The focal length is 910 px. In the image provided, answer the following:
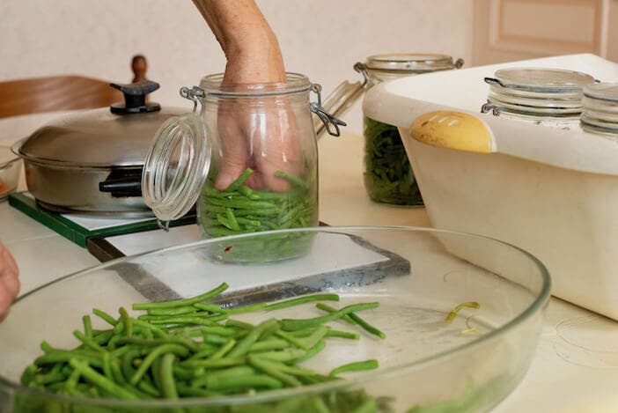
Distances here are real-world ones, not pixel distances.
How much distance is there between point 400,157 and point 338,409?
26.6 inches

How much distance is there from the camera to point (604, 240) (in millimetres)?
714

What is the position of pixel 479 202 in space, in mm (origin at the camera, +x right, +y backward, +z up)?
(155, -828, 3)

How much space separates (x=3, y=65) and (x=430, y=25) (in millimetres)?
1709

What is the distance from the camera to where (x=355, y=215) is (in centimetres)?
113

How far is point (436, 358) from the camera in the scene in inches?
19.9

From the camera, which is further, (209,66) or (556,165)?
(209,66)

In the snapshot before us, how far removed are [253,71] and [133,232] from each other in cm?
24

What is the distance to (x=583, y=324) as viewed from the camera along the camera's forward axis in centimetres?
77

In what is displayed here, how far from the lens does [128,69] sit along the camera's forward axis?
119 inches

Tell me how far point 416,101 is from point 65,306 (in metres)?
0.38

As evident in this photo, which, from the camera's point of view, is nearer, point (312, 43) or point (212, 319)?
point (212, 319)

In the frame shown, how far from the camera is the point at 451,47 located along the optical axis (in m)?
3.78

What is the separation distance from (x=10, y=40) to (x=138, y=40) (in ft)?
1.39

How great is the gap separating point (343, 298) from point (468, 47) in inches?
124

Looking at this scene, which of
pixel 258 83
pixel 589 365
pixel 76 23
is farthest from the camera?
pixel 76 23

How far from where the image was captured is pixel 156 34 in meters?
3.07

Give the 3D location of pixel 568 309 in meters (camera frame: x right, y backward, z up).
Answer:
(0.23, -0.80, -0.09)

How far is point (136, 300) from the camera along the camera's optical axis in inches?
29.2

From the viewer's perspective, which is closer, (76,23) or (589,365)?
(589,365)

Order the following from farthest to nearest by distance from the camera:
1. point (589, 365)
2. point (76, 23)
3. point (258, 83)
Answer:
point (76, 23) > point (258, 83) > point (589, 365)

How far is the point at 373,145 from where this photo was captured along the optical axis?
3.75 ft

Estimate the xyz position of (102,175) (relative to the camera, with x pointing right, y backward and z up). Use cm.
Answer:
(-25, -109, 4)
